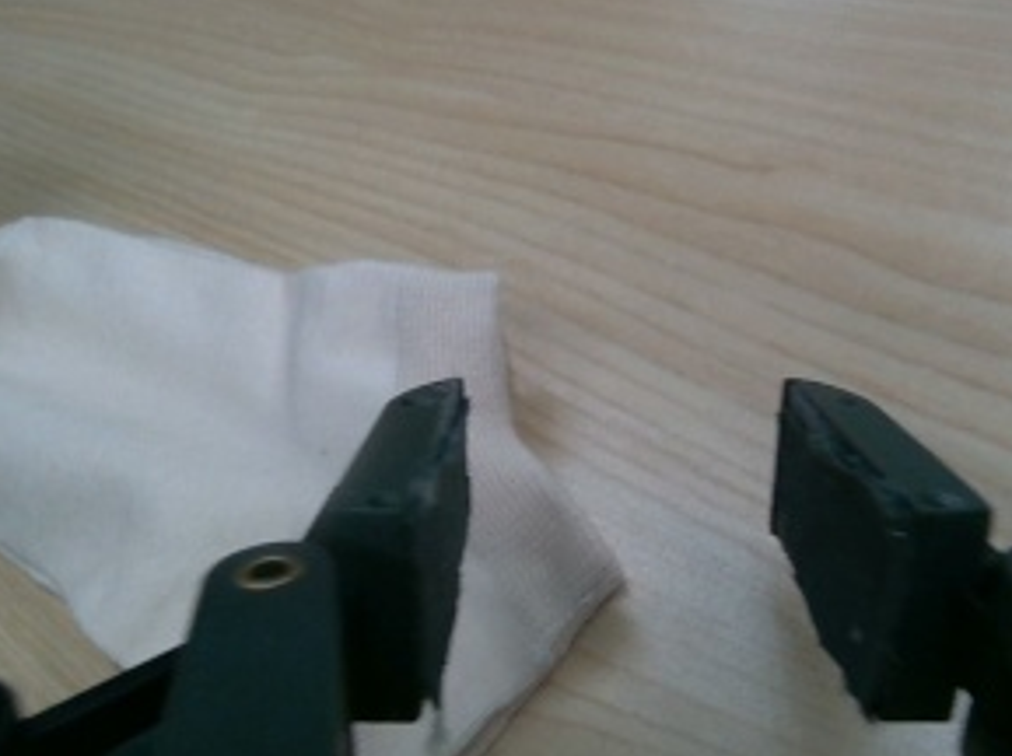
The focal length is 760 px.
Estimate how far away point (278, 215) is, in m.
0.200
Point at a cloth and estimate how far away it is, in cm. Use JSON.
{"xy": [124, 386], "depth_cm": 16.3}
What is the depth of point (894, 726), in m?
0.107
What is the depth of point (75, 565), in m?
0.145
